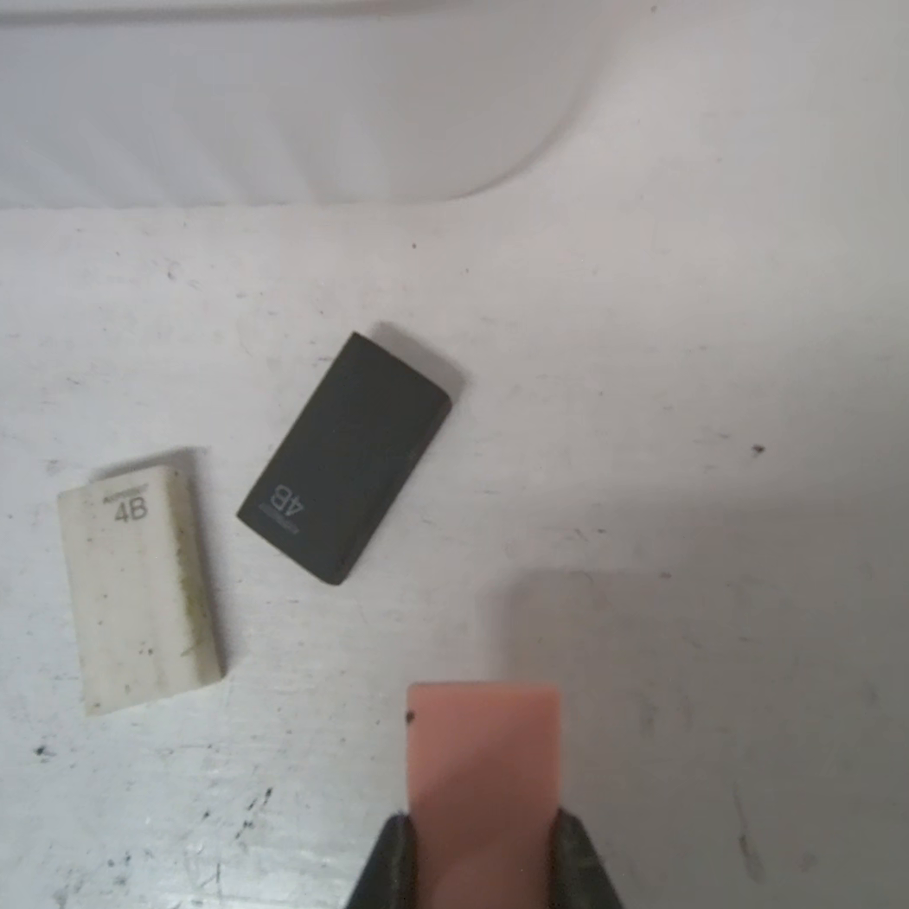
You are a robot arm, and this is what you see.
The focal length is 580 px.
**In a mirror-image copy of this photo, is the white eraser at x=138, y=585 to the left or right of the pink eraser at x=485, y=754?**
Right

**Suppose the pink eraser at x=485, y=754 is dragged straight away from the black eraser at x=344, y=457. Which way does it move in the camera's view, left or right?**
Right

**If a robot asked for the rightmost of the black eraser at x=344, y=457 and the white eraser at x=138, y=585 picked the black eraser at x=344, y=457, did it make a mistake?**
No

